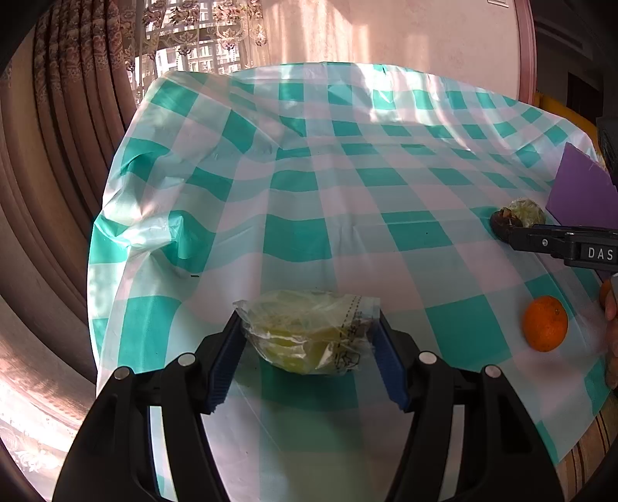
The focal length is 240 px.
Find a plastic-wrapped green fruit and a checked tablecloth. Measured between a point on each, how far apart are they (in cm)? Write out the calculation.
Plastic-wrapped green fruit: pixel (309, 332), depth ≈ 9.2 cm
Checked tablecloth: pixel (348, 193), depth ≈ 25.7 cm
Gap across the image ≈ 10.9 cm
Depth gap = 25.7 − 9.2 = 16.5 cm
Total distance = √(gap across the image² + depth gap²) = √(10.9² + 16.5²) = 19.8 cm
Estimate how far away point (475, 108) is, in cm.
43.5
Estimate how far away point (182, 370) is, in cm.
6.7
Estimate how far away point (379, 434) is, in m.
0.091
